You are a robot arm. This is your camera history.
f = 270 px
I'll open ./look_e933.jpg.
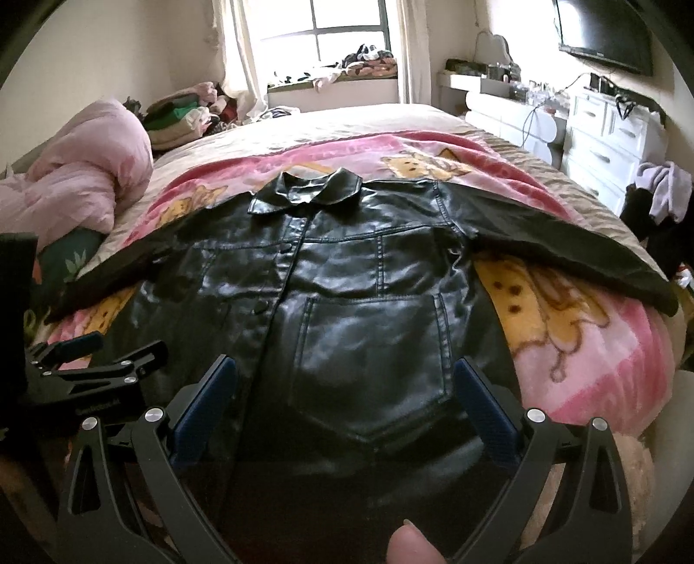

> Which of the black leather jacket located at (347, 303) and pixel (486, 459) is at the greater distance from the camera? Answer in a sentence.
Comparing the black leather jacket located at (347, 303) with pixel (486, 459), the object at greater depth is the black leather jacket located at (347, 303).
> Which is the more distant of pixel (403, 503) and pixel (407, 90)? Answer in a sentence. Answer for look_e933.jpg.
From the camera's viewpoint, the farther of pixel (403, 503) and pixel (407, 90) is pixel (407, 90).
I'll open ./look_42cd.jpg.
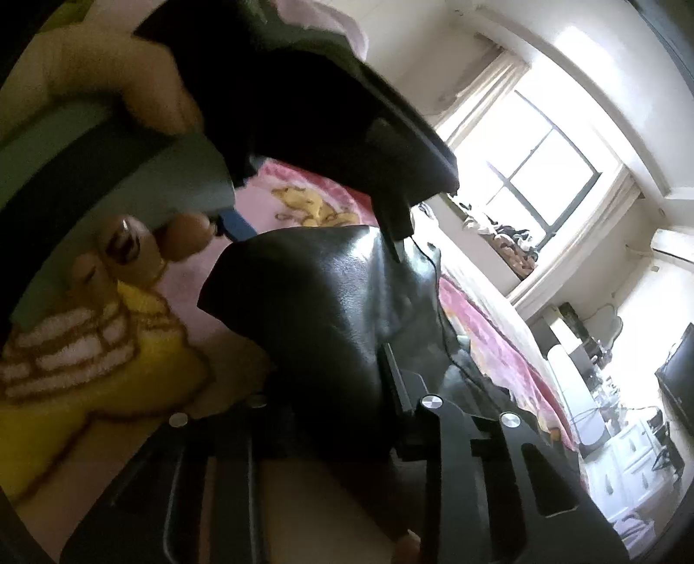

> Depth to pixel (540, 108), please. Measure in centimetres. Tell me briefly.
The picture puts pixel (540, 108) at a depth of 202.9cm.
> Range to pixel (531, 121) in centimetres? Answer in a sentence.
Relative to the camera, pixel (531, 121) sits at a depth of 221.7cm.
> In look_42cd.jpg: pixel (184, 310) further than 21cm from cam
No.
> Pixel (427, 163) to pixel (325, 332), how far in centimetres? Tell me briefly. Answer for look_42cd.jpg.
A string stretched from pixel (427, 163) to pixel (325, 332) would measure 7.3cm.
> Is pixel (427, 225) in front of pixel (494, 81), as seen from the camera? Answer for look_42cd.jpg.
Yes.
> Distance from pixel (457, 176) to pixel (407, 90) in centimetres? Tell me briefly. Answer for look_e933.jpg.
A string stretched from pixel (407, 90) to pixel (457, 176) would measure 246.7cm.
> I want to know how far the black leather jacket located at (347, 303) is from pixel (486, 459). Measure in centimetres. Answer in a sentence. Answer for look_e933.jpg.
The estimated distance from pixel (486, 459) to the black leather jacket located at (347, 303) is 19.0cm.
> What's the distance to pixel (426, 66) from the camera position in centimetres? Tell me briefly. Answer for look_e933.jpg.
The range from the camera to pixel (426, 66) is 193.6cm.
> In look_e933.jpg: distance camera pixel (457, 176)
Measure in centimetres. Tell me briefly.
The distance from the camera to pixel (457, 176) is 47.3cm.
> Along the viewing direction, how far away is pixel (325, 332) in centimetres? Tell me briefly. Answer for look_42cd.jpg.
Pixel (325, 332) appears at a camera distance of 9.7cm.
